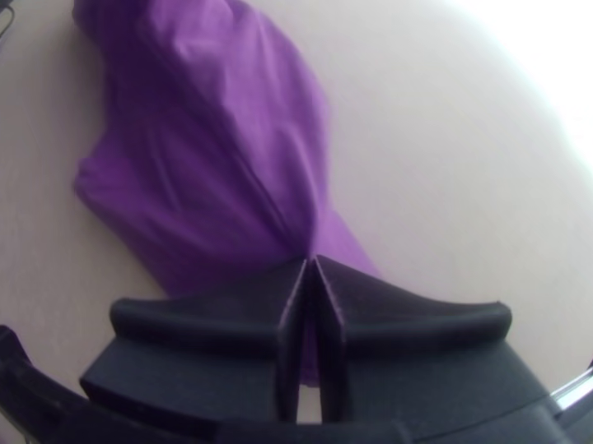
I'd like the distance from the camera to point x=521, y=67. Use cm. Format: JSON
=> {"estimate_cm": 23.4}
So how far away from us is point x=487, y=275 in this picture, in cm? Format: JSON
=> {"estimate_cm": 18.6}
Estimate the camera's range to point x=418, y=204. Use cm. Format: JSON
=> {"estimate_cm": 19.2}
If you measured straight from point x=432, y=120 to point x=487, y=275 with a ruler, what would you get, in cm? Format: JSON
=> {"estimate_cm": 13.6}
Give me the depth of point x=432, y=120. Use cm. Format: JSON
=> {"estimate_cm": 20.5}
